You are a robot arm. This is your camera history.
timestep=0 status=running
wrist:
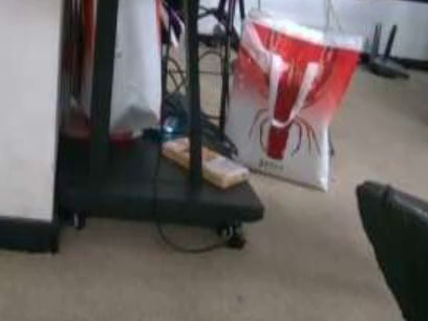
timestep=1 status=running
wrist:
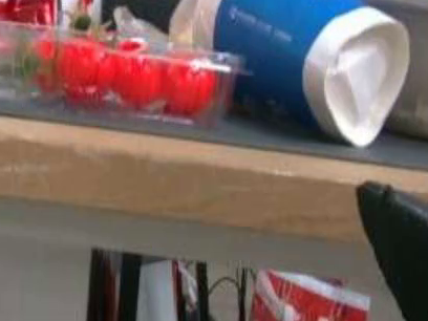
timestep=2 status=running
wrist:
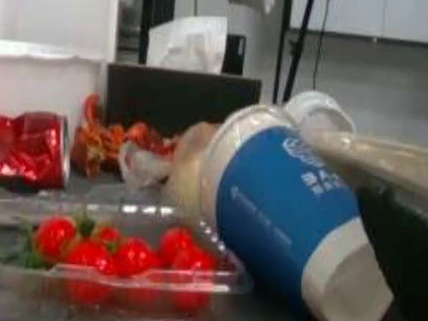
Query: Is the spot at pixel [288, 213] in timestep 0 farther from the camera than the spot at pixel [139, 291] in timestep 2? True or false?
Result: True.
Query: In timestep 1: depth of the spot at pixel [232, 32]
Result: 1.1 feet.
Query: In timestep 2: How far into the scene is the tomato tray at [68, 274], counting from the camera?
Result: 0.8 feet.
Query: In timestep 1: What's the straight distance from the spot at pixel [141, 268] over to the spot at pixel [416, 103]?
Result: 2.8 feet.
